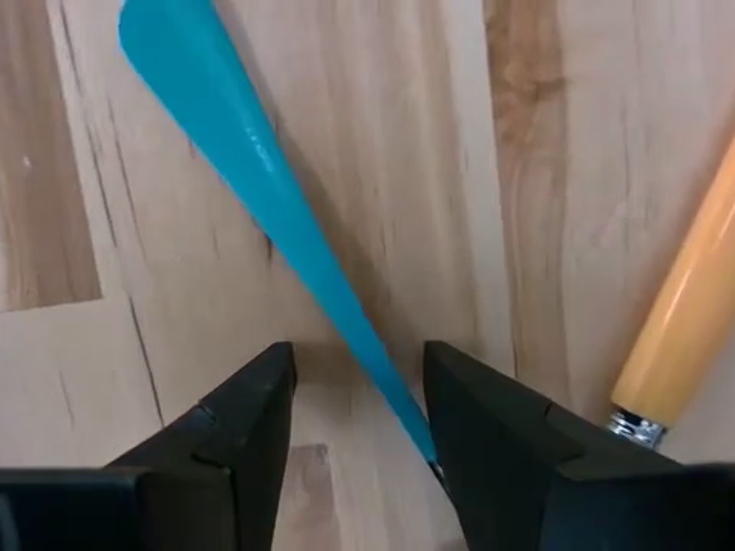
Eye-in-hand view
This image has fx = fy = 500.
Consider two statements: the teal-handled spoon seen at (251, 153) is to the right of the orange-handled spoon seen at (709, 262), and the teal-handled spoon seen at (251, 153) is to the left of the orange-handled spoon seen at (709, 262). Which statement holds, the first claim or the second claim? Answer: the second claim
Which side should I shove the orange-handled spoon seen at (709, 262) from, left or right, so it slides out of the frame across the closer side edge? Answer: left
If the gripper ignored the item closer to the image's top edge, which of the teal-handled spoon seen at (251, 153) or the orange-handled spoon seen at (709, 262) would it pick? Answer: the orange-handled spoon
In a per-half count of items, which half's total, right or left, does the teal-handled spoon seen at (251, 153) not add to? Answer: right
